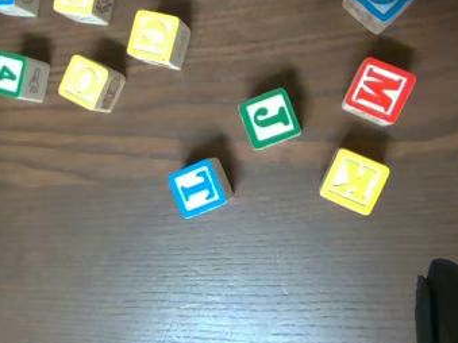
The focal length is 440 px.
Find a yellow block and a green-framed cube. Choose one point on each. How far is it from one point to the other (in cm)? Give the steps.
Yellow block: at (84, 83), depth ≈ 29.7 cm
Green-framed cube: at (18, 80), depth ≈ 31.0 cm
Gap across the image ≈ 5.0 cm
Depth gap = 31.0 - 29.7 = 1.3 cm
Total distance = sqrt(gap across the image^2 + depth gap^2) = sqrt(5.0^2 + 1.3^2) = 5.2 cm
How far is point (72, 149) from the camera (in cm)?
33.3
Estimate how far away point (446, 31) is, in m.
0.27
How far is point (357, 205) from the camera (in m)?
0.25
